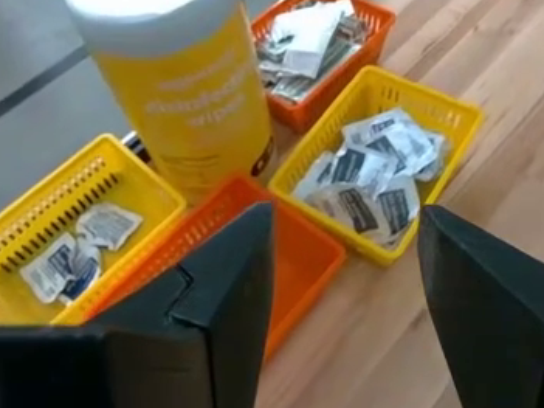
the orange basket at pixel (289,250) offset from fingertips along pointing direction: 25 cm.
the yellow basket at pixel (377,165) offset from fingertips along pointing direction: 27 cm.
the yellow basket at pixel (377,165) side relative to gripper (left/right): Right.
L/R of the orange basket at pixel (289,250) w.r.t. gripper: Left.
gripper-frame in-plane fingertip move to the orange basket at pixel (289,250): Left by 2 cm / down by 16 cm.
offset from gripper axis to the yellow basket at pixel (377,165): Right by 5 cm / down by 9 cm.
